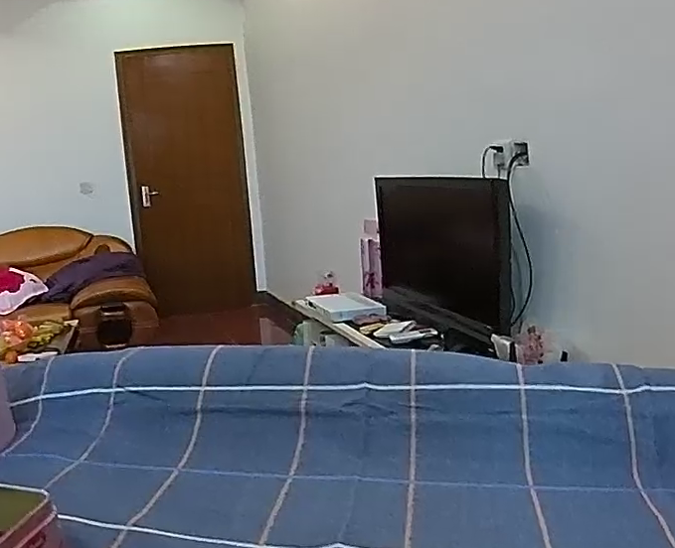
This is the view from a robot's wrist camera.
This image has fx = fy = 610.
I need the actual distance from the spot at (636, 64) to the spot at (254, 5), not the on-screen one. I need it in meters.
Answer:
It comes to 3.38 m.
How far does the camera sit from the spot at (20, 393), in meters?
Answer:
It's roughly 0.55 m from the lens.
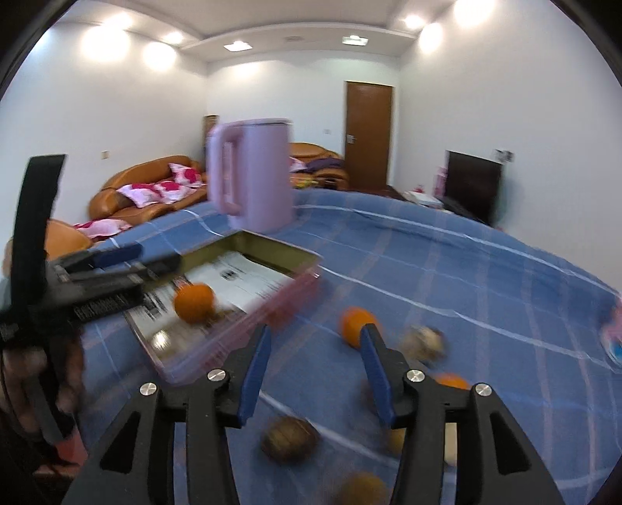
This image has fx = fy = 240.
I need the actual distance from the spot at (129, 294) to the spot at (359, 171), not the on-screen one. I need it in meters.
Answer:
It comes to 4.47 m.
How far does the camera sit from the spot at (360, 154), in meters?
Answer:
It's roughly 3.94 m from the lens.
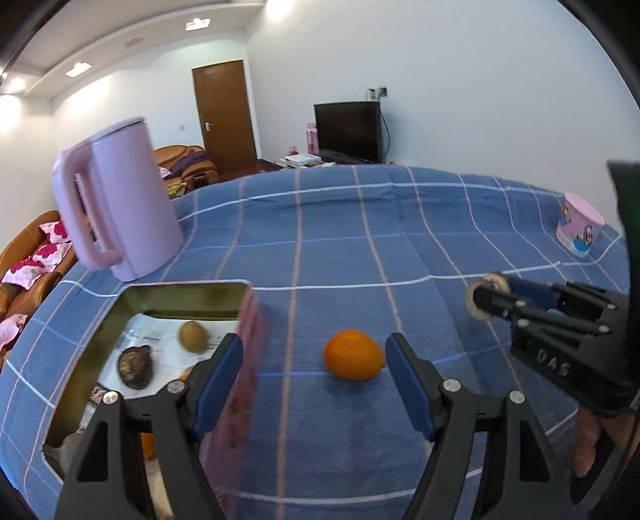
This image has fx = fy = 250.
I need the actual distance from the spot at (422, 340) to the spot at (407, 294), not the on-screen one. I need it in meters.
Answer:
It comes to 0.05 m.
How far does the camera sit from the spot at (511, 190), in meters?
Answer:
It's roughly 0.31 m from the lens.
